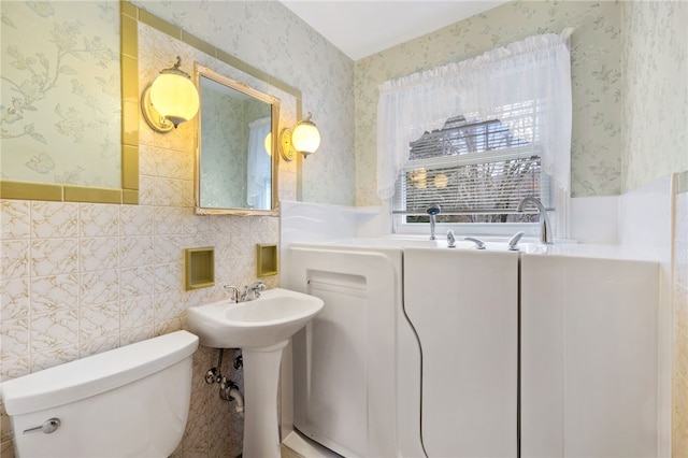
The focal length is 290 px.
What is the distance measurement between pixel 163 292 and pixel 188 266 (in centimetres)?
14

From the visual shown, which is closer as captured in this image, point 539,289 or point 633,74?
point 539,289

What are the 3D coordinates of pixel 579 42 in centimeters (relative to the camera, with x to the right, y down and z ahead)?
(129, -102, 160)

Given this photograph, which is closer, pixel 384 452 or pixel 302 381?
pixel 384 452

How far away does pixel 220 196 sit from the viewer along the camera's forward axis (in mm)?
1355

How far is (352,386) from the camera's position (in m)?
1.46

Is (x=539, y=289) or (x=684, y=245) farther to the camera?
(x=539, y=289)

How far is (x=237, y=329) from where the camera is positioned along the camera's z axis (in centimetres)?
110

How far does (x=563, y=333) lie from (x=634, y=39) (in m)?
1.30

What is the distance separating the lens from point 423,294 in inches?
49.6

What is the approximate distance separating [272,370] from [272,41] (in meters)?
1.74

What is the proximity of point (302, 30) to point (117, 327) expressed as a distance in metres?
1.89

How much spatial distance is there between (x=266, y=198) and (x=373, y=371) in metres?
1.03

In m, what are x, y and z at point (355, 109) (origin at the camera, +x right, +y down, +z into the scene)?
(0.09, -0.97, 2.36)

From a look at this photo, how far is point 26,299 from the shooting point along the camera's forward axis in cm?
86

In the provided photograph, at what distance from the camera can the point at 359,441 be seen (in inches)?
56.8

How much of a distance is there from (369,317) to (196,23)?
1555mm

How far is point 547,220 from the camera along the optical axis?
1.46 m

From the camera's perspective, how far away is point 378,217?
2266 millimetres

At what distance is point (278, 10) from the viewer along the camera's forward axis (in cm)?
170

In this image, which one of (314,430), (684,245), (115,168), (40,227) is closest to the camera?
(684,245)

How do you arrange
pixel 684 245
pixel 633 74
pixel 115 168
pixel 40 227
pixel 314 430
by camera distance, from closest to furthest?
pixel 684 245 < pixel 40 227 < pixel 115 168 < pixel 633 74 < pixel 314 430

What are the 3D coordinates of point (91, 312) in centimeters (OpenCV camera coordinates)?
(-86, 28, 99)
